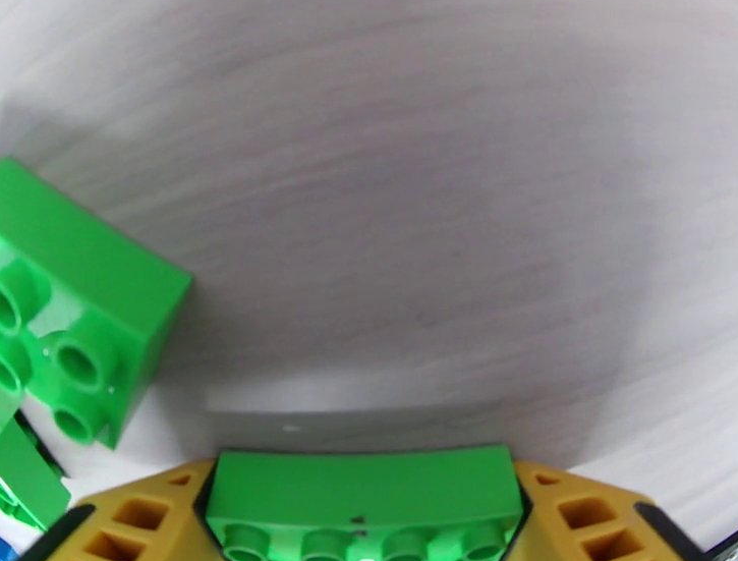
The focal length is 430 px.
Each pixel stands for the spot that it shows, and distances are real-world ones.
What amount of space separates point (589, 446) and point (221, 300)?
0.09m

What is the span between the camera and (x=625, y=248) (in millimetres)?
63

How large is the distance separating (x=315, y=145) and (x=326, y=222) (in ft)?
0.04

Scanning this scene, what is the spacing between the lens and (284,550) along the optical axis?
0.07 m

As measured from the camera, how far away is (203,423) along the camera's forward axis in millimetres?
81

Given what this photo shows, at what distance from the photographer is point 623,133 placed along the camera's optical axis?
5.4 centimetres

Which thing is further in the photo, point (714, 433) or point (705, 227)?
point (714, 433)

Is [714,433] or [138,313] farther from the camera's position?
[714,433]

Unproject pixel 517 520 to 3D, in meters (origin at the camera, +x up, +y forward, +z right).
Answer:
(-0.047, 0.070, 0.029)

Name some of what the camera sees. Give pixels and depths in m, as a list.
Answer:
- green brick [364, 491]: 0.076 m

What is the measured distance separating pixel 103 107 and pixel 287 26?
1.22 inches

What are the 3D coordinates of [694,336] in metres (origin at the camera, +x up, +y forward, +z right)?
(-0.013, 0.072, 0.072)

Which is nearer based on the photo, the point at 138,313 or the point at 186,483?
the point at 138,313

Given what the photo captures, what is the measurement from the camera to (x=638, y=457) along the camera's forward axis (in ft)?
0.30

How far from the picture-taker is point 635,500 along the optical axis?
0.06 meters

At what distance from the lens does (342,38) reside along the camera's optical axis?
0.05 m

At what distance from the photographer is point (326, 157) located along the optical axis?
2.23 inches

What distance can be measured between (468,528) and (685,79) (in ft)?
0.29
